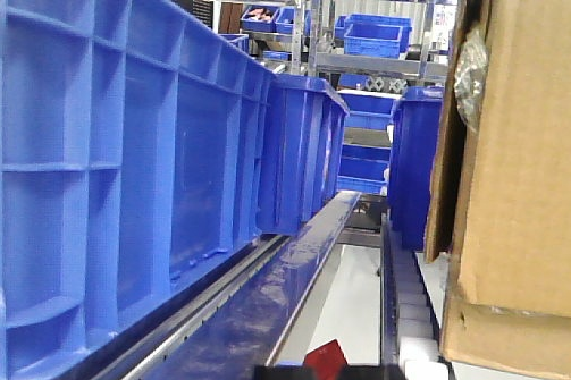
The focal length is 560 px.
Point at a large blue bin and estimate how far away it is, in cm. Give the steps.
Pixel: (307, 112)
Endpoints: (295, 231), (310, 77)
Size in the image = √((310 - 295)² + (231 - 77)²) = 155 px
True size ≈ 17.7 cm
Distance = focal length × true size / size in the image = 560 × 17.7 / 155 = 63.9 cm
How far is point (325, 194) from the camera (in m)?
0.856
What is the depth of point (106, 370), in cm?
26.2
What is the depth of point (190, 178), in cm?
37.5
